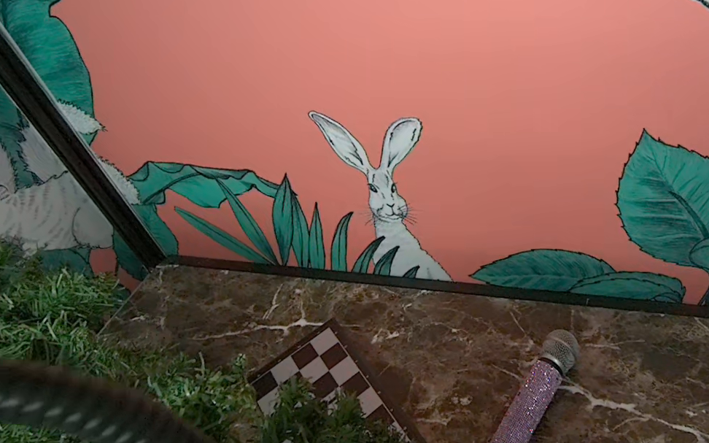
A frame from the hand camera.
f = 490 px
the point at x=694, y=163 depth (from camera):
526 mm
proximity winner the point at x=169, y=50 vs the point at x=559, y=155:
the point at x=559, y=155
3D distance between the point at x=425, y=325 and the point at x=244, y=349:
290 mm
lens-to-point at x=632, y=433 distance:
547 mm
